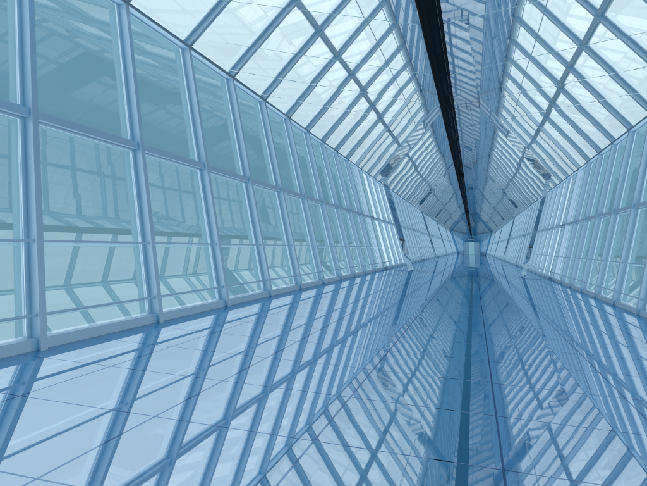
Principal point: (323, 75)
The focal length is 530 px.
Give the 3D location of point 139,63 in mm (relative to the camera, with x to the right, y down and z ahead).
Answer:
(-15808, -1070, 46071)

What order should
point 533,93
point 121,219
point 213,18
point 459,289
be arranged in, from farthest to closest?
point 121,219 → point 459,289 → point 533,93 → point 213,18

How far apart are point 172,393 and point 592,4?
5821 millimetres

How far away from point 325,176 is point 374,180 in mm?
8568

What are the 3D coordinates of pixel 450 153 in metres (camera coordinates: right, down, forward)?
(3.54, 2.15, 14.87)

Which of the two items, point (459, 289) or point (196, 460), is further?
point (459, 289)

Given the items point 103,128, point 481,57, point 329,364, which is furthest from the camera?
point 103,128

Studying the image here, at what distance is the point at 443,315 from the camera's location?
28.9 ft

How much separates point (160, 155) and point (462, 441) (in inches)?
235

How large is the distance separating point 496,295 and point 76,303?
37084 mm

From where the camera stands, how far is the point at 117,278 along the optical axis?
126ft

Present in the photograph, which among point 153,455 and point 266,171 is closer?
point 153,455

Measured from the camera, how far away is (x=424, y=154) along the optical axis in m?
16.2

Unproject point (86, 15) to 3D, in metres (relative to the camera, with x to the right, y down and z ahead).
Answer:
(-22.27, -5.69, 50.35)

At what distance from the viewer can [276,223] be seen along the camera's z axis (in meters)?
29.3

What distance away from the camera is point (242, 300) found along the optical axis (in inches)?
360

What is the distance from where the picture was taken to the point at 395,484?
2.51 m

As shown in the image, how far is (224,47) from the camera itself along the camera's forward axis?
9590 mm

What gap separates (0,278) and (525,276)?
41.5 m

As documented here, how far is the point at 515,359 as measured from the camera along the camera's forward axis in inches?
219

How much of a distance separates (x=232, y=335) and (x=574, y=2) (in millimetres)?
5465

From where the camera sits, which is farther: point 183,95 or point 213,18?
point 183,95

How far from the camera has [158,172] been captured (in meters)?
39.1
